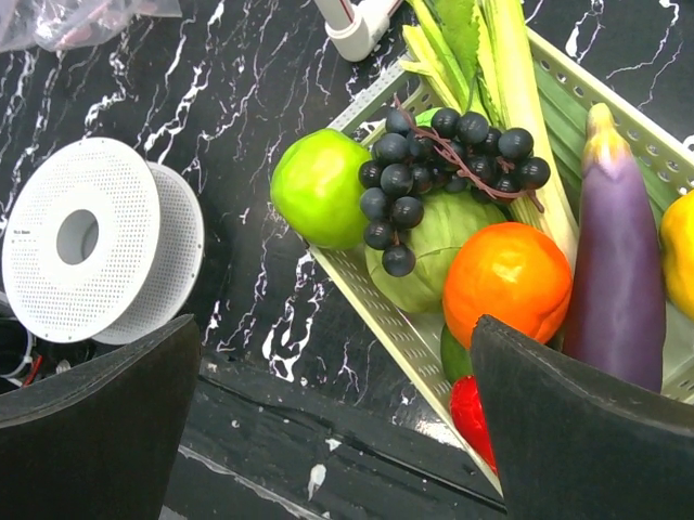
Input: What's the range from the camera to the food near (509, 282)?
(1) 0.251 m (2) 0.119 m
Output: 1
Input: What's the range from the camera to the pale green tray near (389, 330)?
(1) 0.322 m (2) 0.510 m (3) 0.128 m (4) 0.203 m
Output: 1
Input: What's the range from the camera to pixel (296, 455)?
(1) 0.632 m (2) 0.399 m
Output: 2
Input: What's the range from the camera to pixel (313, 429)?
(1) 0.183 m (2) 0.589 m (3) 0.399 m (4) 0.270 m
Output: 3
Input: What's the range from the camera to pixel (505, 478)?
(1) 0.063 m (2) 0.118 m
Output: 2
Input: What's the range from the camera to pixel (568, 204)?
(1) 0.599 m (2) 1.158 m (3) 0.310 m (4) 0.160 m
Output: 3
